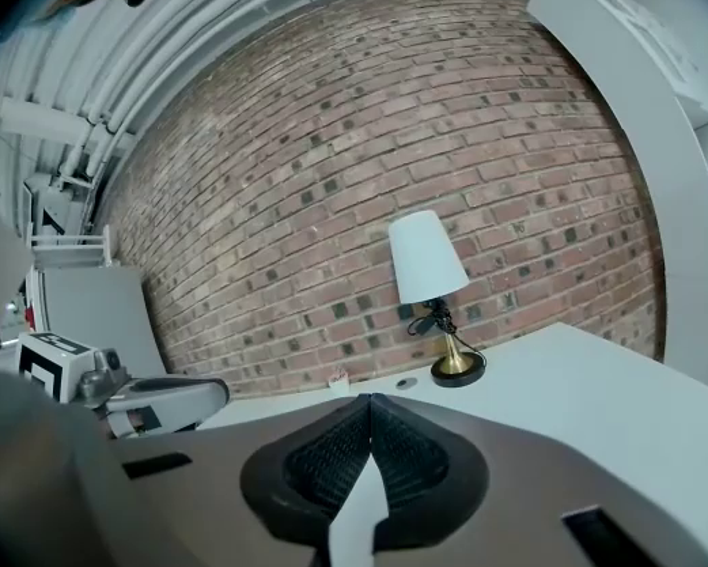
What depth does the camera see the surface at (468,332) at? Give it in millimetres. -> About 505 mm.
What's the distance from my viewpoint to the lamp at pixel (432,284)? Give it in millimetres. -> About 376 mm.
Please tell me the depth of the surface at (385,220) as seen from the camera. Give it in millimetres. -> About 545 mm.
